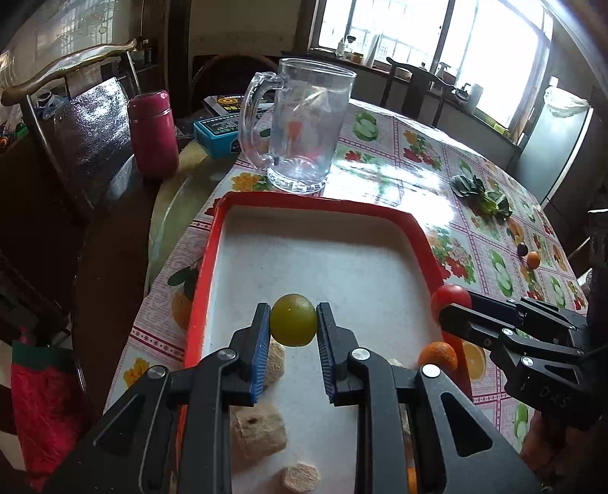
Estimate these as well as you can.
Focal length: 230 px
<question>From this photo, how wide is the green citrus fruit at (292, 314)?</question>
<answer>2.3 cm</answer>
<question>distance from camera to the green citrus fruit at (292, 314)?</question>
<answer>11.0 cm</answer>
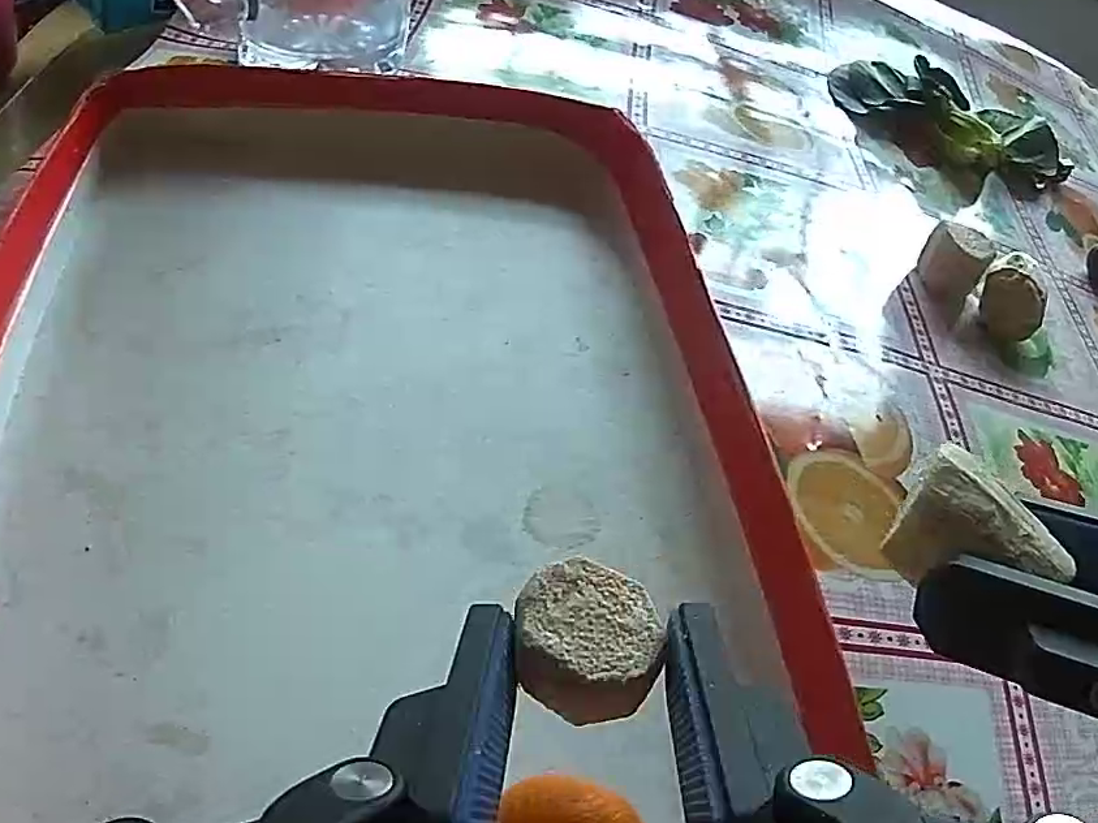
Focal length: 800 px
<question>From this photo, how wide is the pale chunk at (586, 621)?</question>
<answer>2.2 cm</answer>
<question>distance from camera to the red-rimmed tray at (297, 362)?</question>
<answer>21.5 cm</answer>
